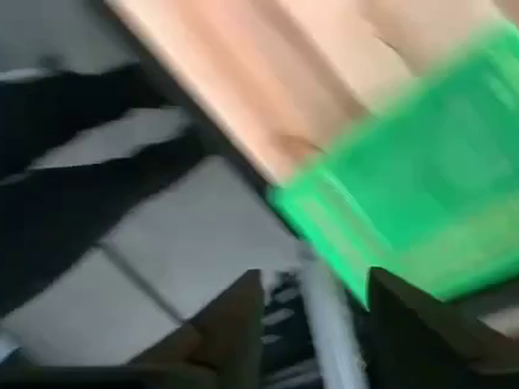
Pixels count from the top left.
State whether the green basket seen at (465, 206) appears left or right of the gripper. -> right
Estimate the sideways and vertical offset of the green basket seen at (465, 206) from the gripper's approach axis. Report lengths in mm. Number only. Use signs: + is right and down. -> [112, 28]
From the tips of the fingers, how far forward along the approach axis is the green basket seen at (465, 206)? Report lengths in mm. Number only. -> 149
